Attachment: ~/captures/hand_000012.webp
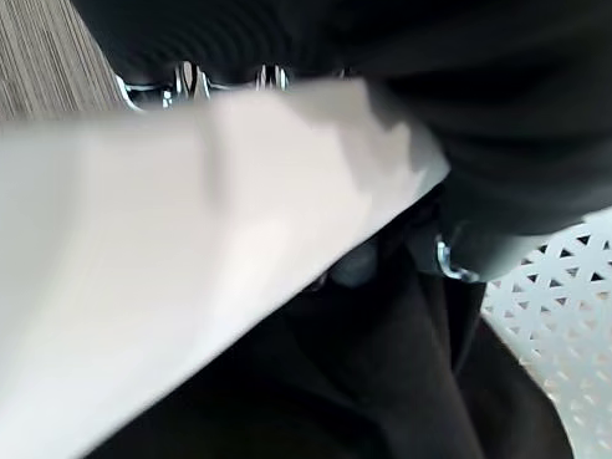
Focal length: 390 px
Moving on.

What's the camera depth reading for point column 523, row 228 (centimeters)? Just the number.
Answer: 8.2
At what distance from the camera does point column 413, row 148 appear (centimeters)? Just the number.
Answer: 8.1
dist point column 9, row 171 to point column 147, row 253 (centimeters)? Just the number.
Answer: 2.0
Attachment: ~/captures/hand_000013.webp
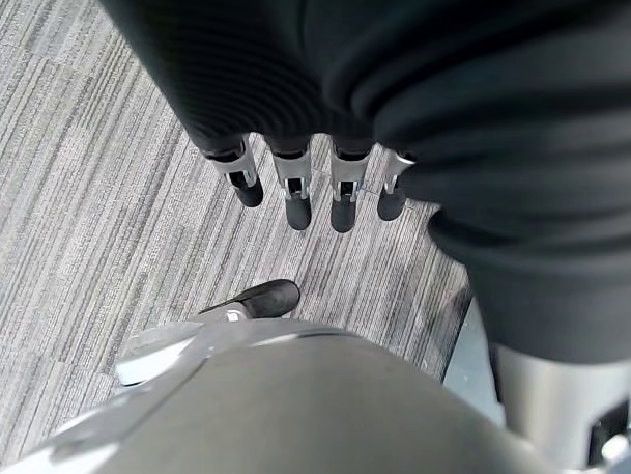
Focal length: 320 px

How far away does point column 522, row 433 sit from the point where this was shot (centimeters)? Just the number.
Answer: 7.6
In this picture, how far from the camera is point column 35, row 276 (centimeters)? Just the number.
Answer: 52.4
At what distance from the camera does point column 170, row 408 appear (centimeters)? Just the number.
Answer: 12.3
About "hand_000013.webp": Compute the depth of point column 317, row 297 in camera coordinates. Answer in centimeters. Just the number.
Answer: 57.7
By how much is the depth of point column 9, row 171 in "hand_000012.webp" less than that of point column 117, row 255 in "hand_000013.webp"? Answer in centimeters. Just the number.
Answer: 49.5
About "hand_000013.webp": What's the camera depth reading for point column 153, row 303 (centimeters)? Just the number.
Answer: 54.5
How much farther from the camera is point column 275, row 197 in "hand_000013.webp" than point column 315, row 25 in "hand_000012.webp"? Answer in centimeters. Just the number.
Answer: 50.9
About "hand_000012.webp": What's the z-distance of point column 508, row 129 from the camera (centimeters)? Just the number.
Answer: 6.4
